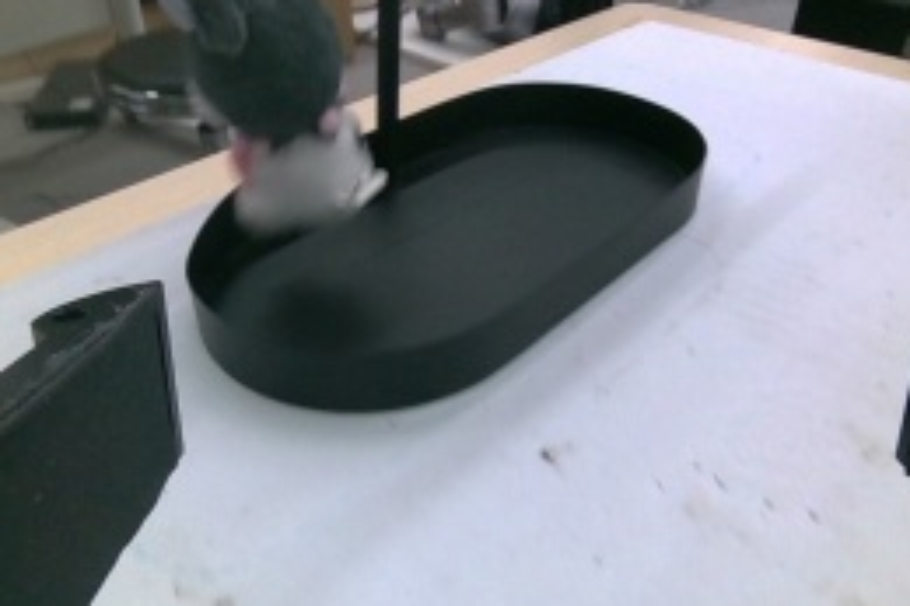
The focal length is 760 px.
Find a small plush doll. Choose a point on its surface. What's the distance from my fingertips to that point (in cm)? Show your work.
Where the fingertips would meet: at (527, 323), depth ~ 11.4 cm
Small plush doll: at (253, 19), depth ~ 27.5 cm
Ahead = object depth - fingertip depth = 27.5 - 11.4 = 16.1 cm
Right of the fingertips ~ -8.5 cm
Down from the fingertips ~ -10.0 cm
Distance = sqrt(ahead**2 + right**2 + down**2) = sqrt(16.1**2 + (-8.5)**2 + (-10.0)**2) = 20.8 cm
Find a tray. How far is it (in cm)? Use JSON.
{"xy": [365, 313], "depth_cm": 33.1}
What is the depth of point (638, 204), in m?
0.41
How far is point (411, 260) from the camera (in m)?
0.36
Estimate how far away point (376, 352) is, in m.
0.27
